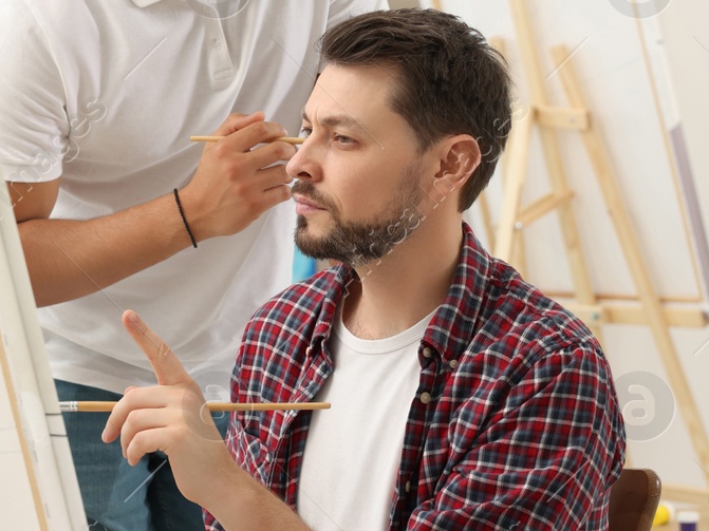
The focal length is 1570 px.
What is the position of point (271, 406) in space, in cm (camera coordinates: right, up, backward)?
(-6, -11, -123)

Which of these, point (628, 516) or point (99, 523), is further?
point (99, 523)

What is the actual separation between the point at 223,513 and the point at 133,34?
823mm

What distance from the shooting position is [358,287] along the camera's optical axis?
155cm

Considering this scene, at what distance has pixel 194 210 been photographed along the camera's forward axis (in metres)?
1.78

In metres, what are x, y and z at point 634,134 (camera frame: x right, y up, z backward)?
(0.52, 0.24, -2.90)

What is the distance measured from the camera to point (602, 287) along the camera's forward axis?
3137 mm

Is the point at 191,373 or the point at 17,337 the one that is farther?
the point at 191,373

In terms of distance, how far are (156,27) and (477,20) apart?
1261 mm

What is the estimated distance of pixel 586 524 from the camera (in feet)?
4.53

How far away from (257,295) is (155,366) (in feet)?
2.78

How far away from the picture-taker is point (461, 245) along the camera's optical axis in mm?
1498

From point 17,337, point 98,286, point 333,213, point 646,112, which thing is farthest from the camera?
point 646,112

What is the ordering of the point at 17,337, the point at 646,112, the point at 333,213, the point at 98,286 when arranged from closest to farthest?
the point at 17,337, the point at 333,213, the point at 98,286, the point at 646,112

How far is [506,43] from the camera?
302 cm

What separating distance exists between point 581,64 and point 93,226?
137 cm

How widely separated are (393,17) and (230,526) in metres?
0.52

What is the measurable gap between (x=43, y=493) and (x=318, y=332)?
18.4 inches

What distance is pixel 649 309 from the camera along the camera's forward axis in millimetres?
3001

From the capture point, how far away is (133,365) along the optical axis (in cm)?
204

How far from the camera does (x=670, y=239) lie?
296 centimetres

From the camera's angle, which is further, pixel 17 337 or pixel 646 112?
pixel 646 112

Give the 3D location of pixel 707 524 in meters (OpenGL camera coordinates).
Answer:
(0.64, -0.47, -2.83)
